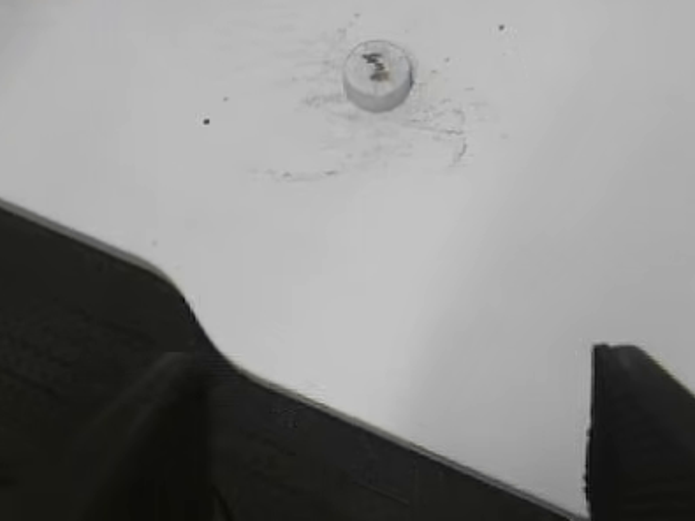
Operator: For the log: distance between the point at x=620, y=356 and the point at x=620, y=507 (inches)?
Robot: 0.7in
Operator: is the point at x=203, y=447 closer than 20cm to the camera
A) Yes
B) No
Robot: A)
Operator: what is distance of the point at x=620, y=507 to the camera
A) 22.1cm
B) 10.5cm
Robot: B)
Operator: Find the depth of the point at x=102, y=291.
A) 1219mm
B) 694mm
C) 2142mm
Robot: A)
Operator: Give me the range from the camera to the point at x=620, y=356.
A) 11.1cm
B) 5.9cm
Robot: A)
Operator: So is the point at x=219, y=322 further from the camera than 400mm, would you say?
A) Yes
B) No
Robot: B)
